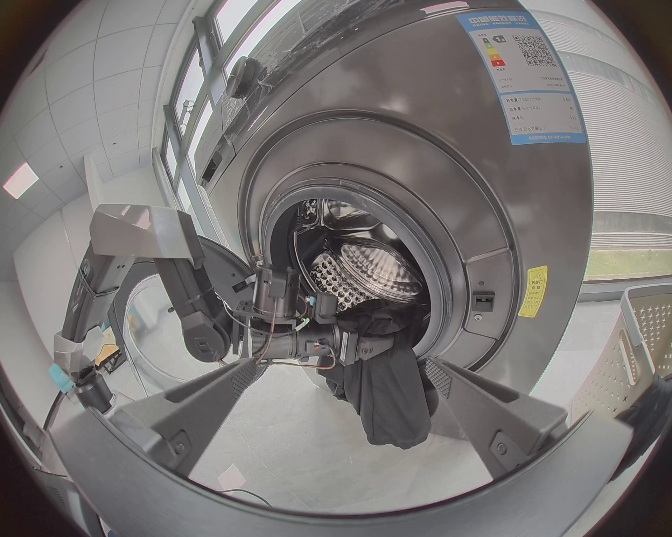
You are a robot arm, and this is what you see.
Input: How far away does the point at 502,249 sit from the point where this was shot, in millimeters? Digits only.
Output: 120
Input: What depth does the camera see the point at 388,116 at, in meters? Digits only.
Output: 0.119
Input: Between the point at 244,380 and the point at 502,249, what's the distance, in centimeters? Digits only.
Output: 20.8
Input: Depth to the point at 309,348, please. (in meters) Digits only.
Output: 0.227
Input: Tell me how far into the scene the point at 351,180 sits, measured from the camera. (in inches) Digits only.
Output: 6.9
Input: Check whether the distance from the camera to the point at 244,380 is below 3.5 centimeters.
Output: no
